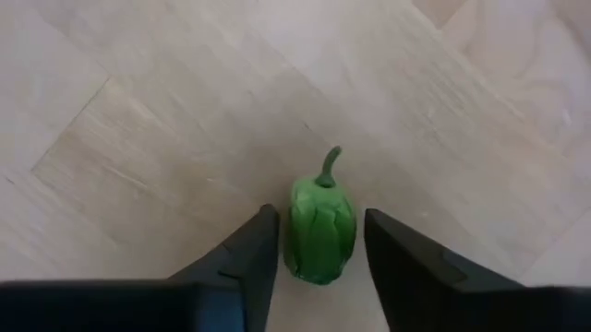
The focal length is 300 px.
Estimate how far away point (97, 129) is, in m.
0.109
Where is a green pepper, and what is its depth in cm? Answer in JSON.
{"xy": [320, 234], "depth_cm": 9.4}
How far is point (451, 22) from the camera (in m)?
0.107
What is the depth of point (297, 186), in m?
0.104
